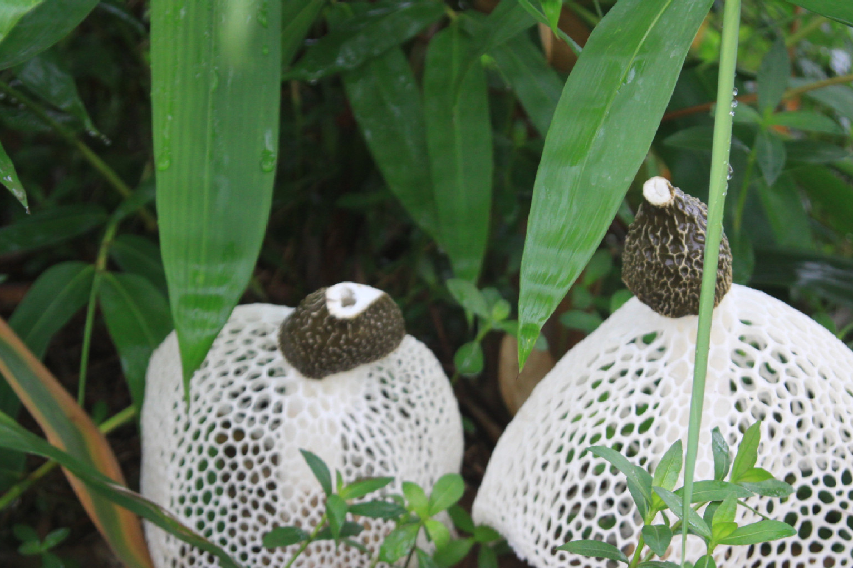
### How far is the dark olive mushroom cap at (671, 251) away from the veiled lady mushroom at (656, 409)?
Approximately 0.055 m.

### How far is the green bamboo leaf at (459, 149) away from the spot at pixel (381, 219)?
Approximately 0.135 m.

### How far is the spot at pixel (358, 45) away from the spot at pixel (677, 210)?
Approximately 0.174 m.

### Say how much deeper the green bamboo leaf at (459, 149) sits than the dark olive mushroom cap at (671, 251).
Approximately 0.085 m.

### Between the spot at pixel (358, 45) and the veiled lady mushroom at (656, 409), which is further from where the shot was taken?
The spot at pixel (358, 45).

